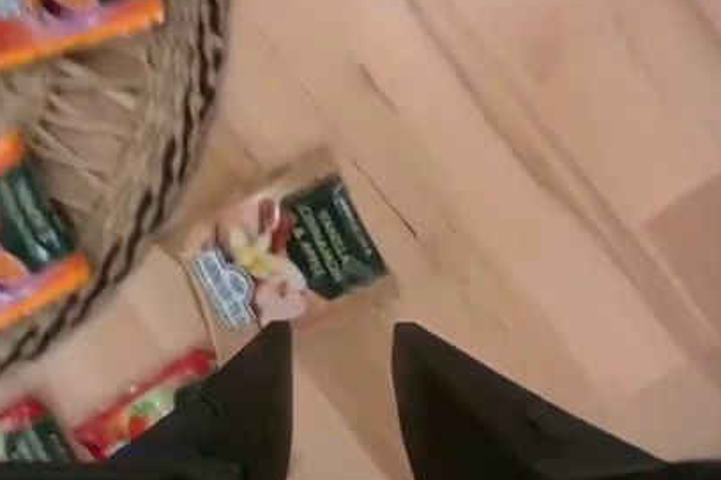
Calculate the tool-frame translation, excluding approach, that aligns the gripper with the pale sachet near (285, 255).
left 12 mm; down 25 mm
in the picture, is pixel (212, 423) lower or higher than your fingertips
lower
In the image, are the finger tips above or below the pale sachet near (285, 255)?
below
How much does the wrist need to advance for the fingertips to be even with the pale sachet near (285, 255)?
107 mm
